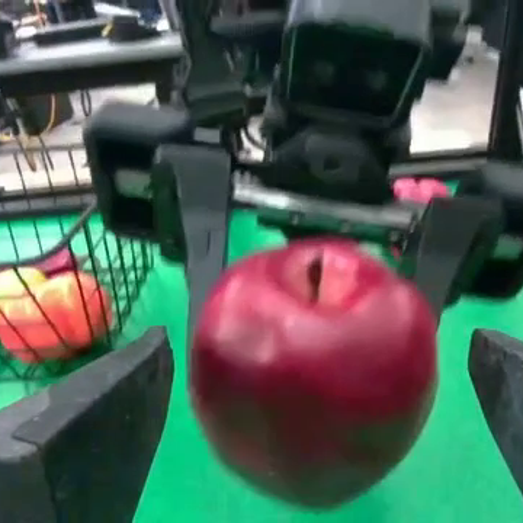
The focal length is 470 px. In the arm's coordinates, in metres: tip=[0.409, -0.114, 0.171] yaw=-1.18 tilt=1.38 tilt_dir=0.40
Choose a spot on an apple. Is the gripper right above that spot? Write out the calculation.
Apple: pixel (313, 369)
Spot straight below the gripper: (325, 348)
Error right in the image ~ -0.003 m
Error up in the image ~ -0.011 m
Image right, in the arm's axes = (cos(yaw), sin(yaw)) = (cos(-1.18), sin(-1.18)) = (0.381, -0.925)
Image up, in the arm's axes = (-sin(yaw), cos(yaw)) = (0.925, 0.381)
Move = error right * image right + error up * image up = -0.003 * (0.381, -0.925) + (-0.011) * (0.925, 0.381) = (-0.011, -0.001) m
New position = tip + move = (0.409, -0.114) + (-0.011, -0.001) = (0.398, -0.115) m
Length of the move = sqrt((-0.011)**2 + (-0.001)**2) = 0.011 m
Lined up (within 0.02 m)? 0.011 < 0.02, so yes
